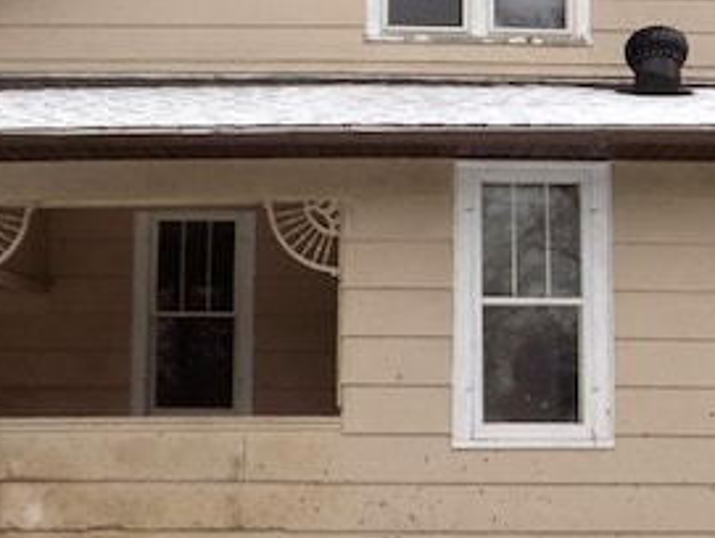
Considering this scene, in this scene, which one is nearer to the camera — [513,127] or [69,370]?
[513,127]

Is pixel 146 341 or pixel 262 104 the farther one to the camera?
pixel 146 341

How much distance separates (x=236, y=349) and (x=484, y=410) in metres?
2.55

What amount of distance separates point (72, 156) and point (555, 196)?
2879mm

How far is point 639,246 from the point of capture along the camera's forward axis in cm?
615

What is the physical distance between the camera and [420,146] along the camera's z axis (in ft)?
19.6

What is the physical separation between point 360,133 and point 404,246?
0.81m

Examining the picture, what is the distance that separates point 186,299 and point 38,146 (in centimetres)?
234

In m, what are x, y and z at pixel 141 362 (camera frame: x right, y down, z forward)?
(-1.63, 0.72, 7.85)

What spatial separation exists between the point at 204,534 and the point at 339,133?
2414mm

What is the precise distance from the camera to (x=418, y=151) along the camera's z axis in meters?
6.08

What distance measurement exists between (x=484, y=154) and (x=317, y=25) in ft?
6.06

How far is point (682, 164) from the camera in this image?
619 centimetres

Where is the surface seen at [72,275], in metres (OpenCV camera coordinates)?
(-2.15, 0.06, 7.93)

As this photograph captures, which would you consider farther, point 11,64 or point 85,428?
point 11,64

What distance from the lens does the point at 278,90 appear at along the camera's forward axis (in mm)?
6786

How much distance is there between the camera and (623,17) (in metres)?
7.22

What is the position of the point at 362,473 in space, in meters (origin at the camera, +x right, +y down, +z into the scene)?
(0.03, 1.19, 5.93)

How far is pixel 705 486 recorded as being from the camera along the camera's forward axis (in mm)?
5908

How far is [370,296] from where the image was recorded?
6114 millimetres

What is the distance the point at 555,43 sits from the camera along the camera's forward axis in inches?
283
